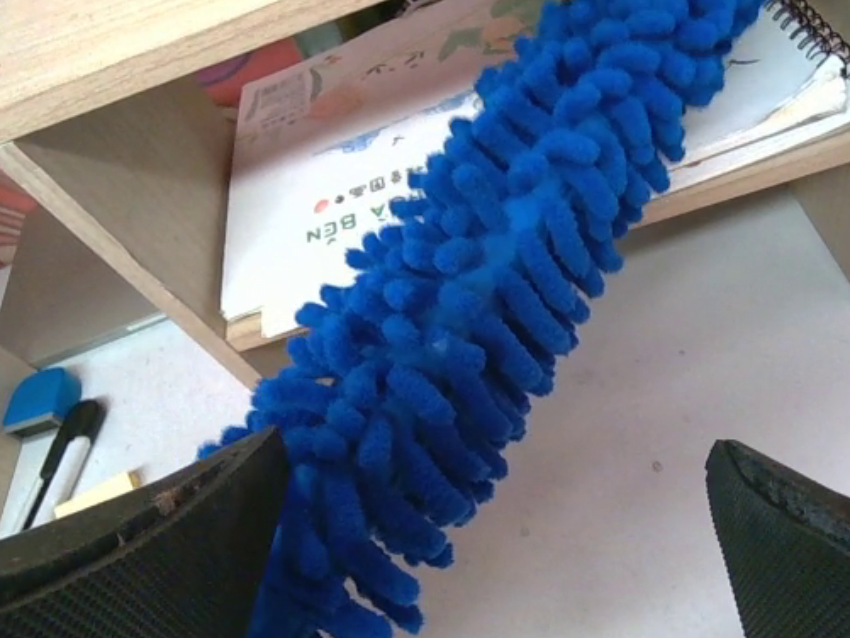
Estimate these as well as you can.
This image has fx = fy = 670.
sideways move to the spiral notebook seen at x=314, y=185: left 9.3 centimeters
